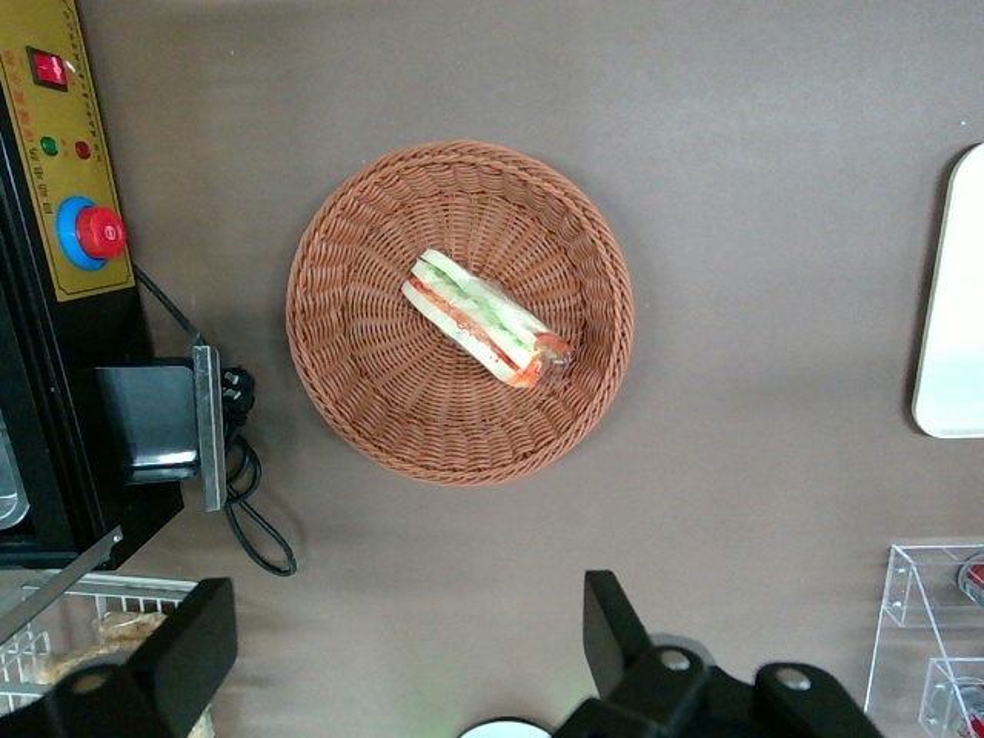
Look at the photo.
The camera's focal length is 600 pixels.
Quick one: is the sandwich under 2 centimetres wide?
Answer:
Nope
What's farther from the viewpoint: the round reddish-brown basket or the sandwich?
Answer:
The round reddish-brown basket
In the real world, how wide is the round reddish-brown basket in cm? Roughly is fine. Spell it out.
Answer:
Twenty-nine centimetres
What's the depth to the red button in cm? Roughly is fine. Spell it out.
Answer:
Forty-six centimetres
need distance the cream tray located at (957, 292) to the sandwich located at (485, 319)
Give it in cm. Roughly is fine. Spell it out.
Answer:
Forty-three centimetres
